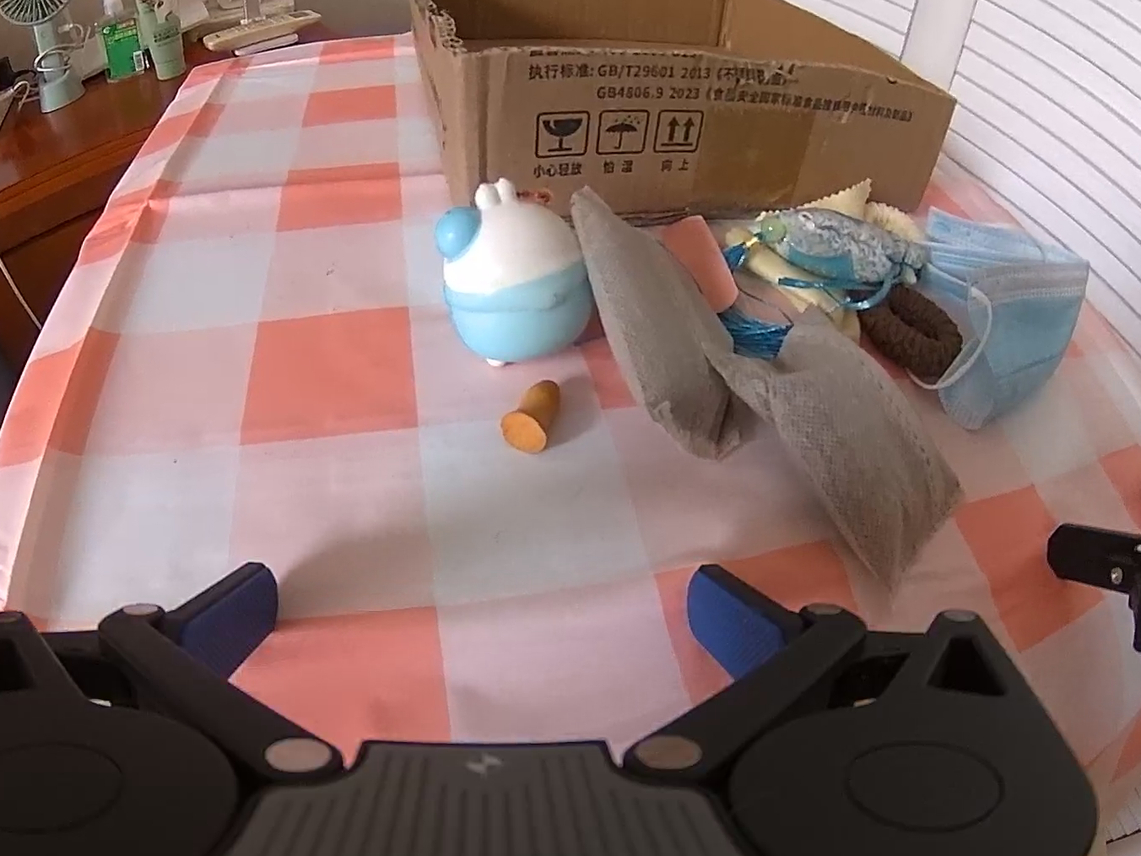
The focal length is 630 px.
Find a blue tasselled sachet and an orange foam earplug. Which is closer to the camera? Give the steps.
Blue tasselled sachet: at (819, 243), depth ~ 19.6 cm
Orange foam earplug: at (533, 417), depth ~ 17.2 cm
Compare the depths: 17.2 < 19.6
Closer to the camera: orange foam earplug
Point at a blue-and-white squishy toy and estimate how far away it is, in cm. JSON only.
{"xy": [511, 275], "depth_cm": 17.1}
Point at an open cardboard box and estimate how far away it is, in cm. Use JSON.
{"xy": [668, 106], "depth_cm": 21.1}
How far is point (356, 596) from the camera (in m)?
0.150
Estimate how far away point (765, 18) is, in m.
0.353
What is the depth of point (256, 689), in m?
0.133
